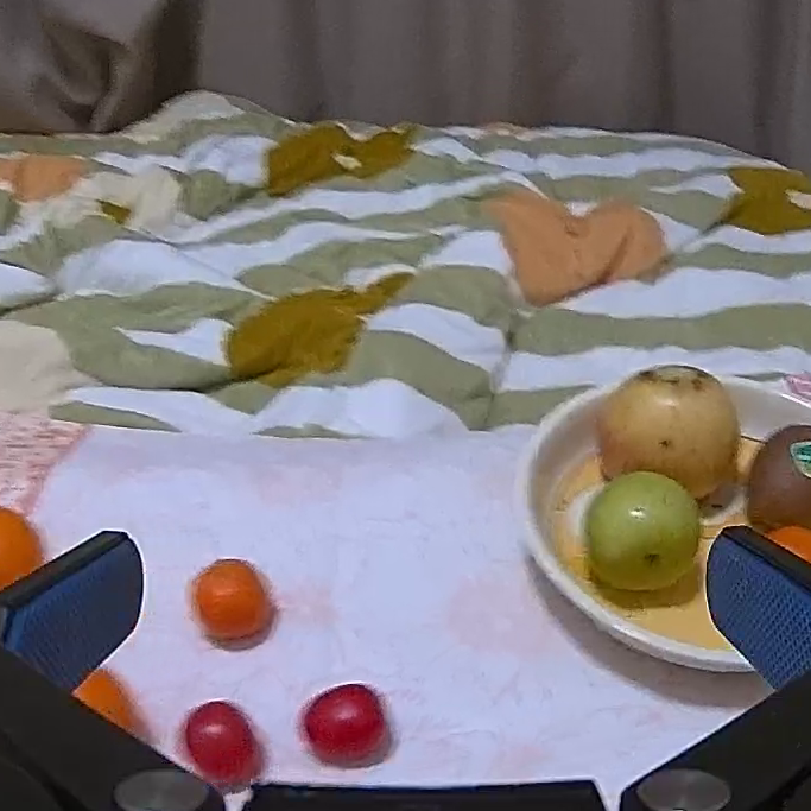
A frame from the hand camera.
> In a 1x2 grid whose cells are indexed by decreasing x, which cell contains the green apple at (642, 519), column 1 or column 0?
Column 0
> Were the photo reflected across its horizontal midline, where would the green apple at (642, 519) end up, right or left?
Right
